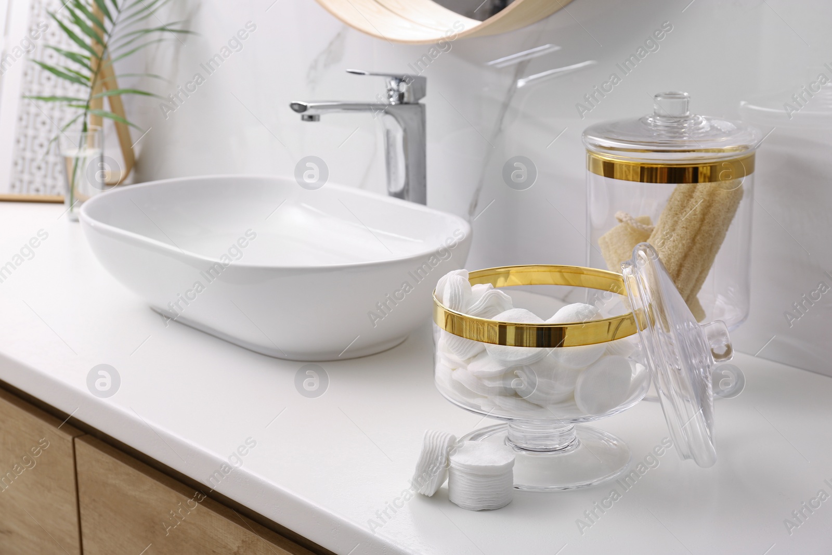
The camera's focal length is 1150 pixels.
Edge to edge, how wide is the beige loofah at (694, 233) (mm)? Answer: I'd estimate 64 millimetres.
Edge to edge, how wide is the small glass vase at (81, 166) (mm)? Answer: I'd estimate 66 millimetres.
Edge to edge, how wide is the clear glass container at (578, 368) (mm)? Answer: I'd estimate 183 millimetres.
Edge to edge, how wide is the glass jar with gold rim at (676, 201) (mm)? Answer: I'd estimate 182 millimetres.
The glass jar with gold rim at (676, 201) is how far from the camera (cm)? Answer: It's 111.1 centimetres away.
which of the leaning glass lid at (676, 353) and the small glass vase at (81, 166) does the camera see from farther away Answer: The small glass vase, I'd say.
